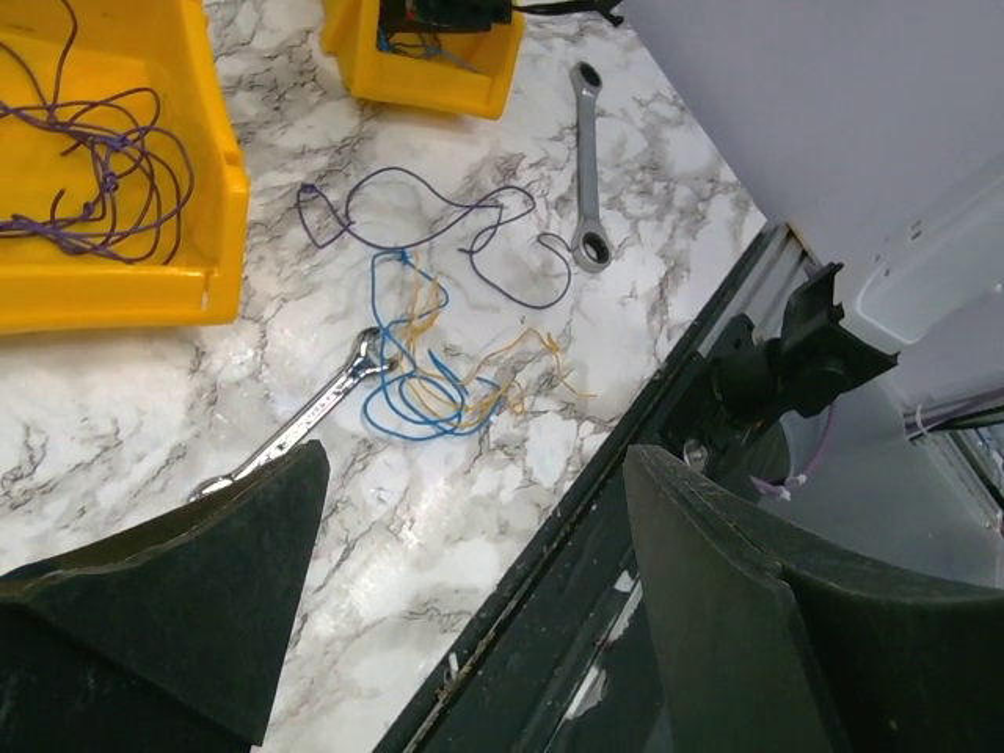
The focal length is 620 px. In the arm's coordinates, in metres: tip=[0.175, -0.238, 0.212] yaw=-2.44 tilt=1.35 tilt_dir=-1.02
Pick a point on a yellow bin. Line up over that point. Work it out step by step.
Yellow bin: pixel (385, 77)
Spot straight below the gripper: (271, 563)
Offset right in the image ≈ 0.014 m
Offset up in the image ≈ 0.300 m
Image right, in the arm's axes = (cos(yaw), sin(yaw)) = (cos(-2.44), sin(-2.44)) = (-0.764, -0.645)
Image up, in the arm's axes = (-sin(yaw), cos(yaw)) = (0.645, -0.764)
Move = offset right × image right + offset up × image up = 0.014 × (-0.764, -0.645) + 0.300 × (0.645, -0.764) = (0.183, -0.238) m
Target = tip + move = (0.175, -0.238) + (0.183, -0.238) = (0.358, -0.476) m
Length of the move = √(0.183² + (-0.238)²) = 0.300 m
Lined up before the move (within 0.02 m)? 0.300 ≥ 0.02, so no
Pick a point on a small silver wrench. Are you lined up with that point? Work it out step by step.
Small silver wrench: pixel (590, 247)
Spot straight below the gripper: (271, 563)
Offset right in the image ≈ 0.217 m
Offset up in the image ≈ 0.272 m
Image right, in the arm's axes = (cos(yaw), sin(yaw)) = (cos(-2.44), sin(-2.44)) = (-0.764, -0.645)
Image up, in the arm's axes = (-sin(yaw), cos(yaw)) = (0.645, -0.764)
Move = offset right × image right + offset up × image up = 0.217 × (-0.764, -0.645) + 0.272 × (0.645, -0.764) = (0.010, -0.348) m
Target = tip + move = (0.175, -0.238) + (0.010, -0.348) = (0.185, -0.586) m
Length of the move = √(0.010² + (-0.348)²) = 0.348 m
Lined up (within 0.02 m)? 0.348 ≥ 0.02, so no
